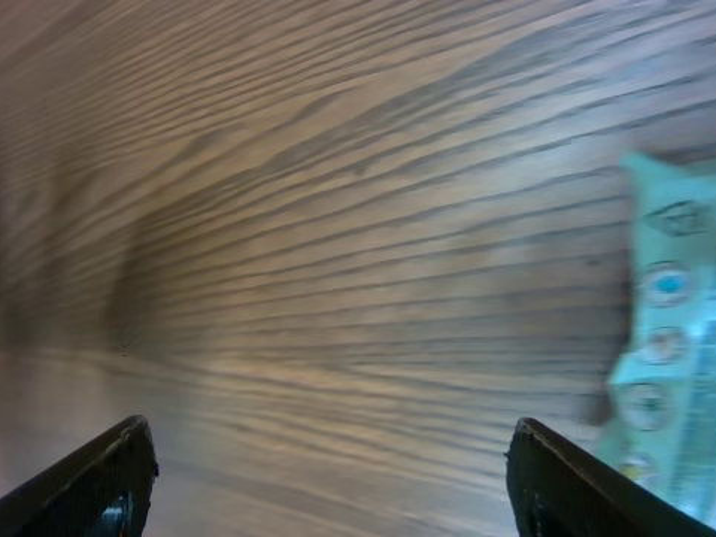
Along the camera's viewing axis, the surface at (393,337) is 210 mm out.
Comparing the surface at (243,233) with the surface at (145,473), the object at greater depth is the surface at (243,233).
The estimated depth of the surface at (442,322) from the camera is 198 mm.
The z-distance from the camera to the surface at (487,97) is 173 mm.
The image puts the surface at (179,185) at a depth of 256 mm.
